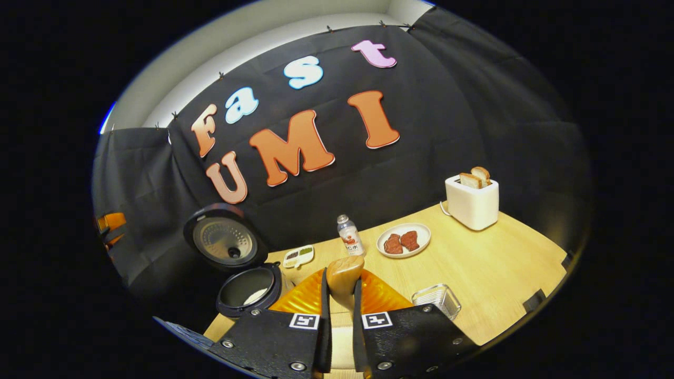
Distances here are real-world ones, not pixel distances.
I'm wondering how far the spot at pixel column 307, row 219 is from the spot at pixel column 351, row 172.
35.4 cm
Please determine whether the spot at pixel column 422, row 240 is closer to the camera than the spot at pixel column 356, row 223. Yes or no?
Yes
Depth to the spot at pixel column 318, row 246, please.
79.5 cm
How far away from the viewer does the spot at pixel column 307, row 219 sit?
85.2 cm
